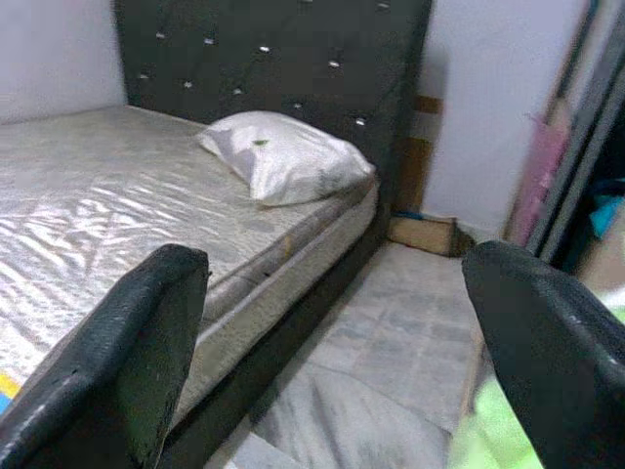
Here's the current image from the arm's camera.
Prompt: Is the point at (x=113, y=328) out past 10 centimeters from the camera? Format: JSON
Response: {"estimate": false}

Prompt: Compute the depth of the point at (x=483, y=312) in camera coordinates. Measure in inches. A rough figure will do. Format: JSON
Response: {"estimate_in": 4}

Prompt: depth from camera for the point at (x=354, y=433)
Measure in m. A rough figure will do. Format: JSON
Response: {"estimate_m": 0.93}

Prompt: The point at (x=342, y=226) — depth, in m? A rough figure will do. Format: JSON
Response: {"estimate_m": 1.18}

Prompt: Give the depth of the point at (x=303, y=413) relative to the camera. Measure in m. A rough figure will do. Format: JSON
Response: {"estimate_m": 0.97}

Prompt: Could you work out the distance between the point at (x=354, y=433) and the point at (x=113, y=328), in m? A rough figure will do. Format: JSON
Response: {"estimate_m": 0.99}

